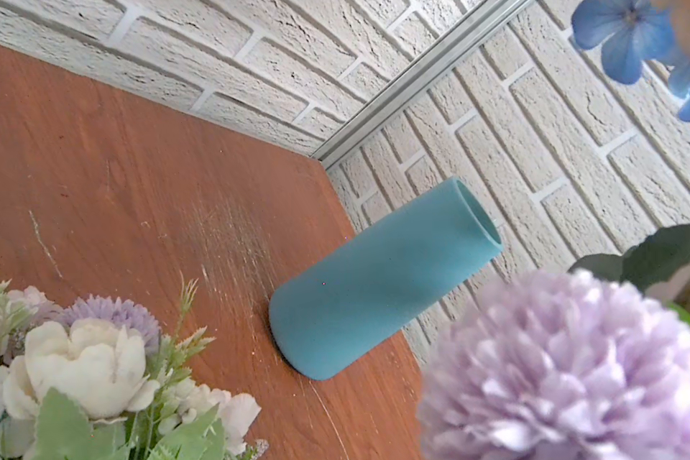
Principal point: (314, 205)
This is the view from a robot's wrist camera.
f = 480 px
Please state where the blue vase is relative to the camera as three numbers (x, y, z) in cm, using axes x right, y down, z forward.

(5.8, 4.7, 41.7)

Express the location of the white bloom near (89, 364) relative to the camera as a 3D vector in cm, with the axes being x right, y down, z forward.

(-8.8, 5.2, 19.9)

